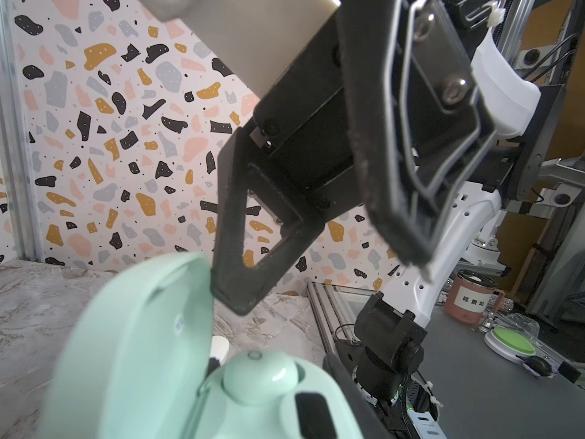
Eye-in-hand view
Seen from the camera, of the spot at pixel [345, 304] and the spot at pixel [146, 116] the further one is the spot at pixel [345, 304].
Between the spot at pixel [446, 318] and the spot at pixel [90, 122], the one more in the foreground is the spot at pixel [90, 122].
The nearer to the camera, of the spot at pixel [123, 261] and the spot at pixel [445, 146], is the spot at pixel [445, 146].
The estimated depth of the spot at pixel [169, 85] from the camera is 54.2 cm.
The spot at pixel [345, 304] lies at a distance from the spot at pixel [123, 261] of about 59.9 cm.
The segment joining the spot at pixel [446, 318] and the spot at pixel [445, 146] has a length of 73.0 cm.
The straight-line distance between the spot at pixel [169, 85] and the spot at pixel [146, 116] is 8.5 cm.
